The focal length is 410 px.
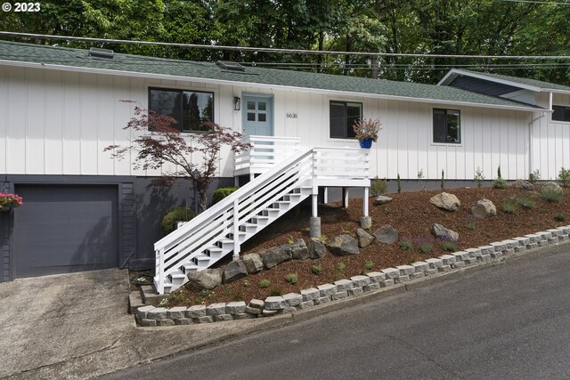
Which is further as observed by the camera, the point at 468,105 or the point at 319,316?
the point at 468,105

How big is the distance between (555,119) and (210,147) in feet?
42.1

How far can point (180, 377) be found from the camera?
4.68m

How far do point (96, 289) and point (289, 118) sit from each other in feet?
21.4

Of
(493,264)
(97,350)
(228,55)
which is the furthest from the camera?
(228,55)

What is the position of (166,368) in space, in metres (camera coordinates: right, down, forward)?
(-1.45, 2.20, 4.98)

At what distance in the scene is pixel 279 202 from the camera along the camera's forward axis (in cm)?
827

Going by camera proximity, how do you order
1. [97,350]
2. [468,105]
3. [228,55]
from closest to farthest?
1. [97,350]
2. [468,105]
3. [228,55]

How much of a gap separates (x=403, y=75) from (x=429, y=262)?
21.0 meters

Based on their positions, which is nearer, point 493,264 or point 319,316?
point 319,316

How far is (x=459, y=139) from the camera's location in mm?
13391

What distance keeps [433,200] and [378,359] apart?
19.5 ft

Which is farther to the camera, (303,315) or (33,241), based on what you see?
(33,241)

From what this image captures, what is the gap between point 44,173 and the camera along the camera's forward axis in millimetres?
9273

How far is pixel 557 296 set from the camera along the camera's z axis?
235 inches

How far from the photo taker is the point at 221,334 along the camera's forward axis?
5.82m

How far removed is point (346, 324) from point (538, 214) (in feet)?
21.1

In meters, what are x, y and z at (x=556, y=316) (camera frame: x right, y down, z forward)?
(3.55, 1.65, 5.31)

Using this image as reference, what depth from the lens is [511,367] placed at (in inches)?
165

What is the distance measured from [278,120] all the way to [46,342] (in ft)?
25.1

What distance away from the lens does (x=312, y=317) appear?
628 centimetres

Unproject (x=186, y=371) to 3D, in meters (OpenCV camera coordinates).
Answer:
(-1.17, 2.16, 4.82)

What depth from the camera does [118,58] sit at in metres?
11.0
